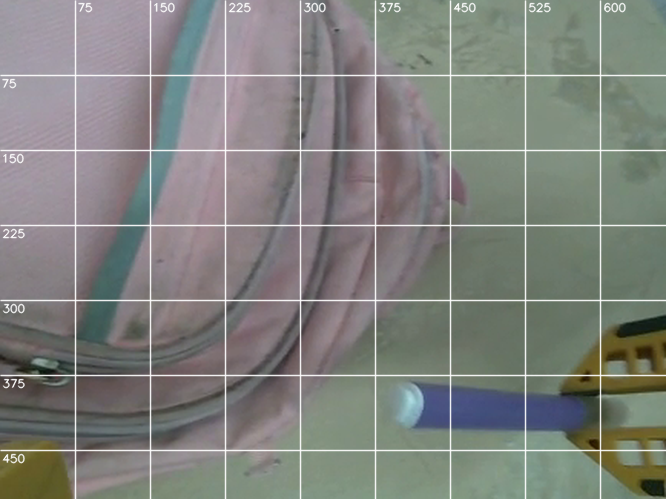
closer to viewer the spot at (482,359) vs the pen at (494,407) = pen at (494,407)
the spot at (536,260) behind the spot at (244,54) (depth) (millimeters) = 145
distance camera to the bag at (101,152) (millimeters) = 215
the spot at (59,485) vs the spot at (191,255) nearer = spot at (59,485)
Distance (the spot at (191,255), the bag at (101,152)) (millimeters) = 48
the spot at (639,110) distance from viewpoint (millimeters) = 527
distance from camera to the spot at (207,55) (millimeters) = 243
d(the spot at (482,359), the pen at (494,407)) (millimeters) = 137
